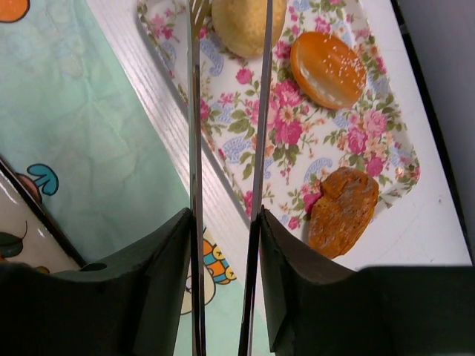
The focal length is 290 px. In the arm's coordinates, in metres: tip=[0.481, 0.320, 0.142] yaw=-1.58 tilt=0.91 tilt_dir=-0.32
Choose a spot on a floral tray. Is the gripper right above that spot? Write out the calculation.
Floral tray: pixel (314, 140)
Where the gripper would land: (181, 195)
Offset right in the image ≈ 0.135 m
Offset up in the image ≈ 0.054 m
Image right, in the arm's axes = (cos(yaw), sin(yaw)) = (cos(-1.58), sin(-1.58)) = (-0.009, -1.000)
Image up, in the arm's axes = (-sin(yaw), cos(yaw)) = (1.000, -0.009)
Move = offset right × image right + offset up × image up = 0.135 × (-0.009, -1.000) + 0.054 × (1.000, -0.009) = (0.053, -0.135) m
Goal = tip + move = (0.481, 0.320) + (0.053, -0.135) = (0.534, 0.185) m
Length of the move = √(0.053² + (-0.135)²) = 0.145 m
Lined up (within 0.02 m)? 0.145 ≥ 0.02, so no
